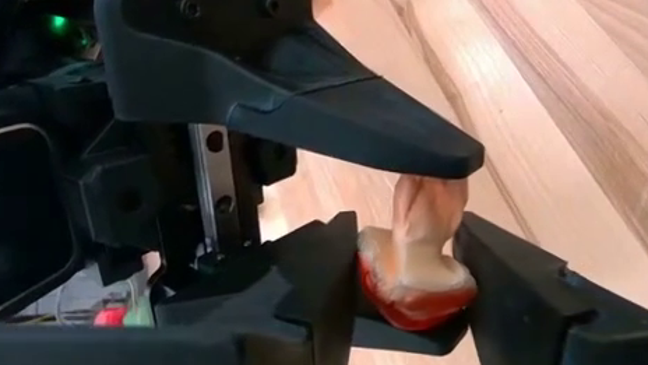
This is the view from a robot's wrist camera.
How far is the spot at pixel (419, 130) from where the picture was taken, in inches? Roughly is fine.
roughly 3in
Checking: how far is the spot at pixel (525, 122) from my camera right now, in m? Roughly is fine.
roughly 0.25m
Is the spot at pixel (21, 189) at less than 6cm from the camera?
no
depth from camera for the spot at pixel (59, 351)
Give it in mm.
roughly 38mm
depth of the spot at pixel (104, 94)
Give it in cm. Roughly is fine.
roughly 13cm
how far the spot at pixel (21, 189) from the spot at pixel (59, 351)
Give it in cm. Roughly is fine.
roughly 10cm
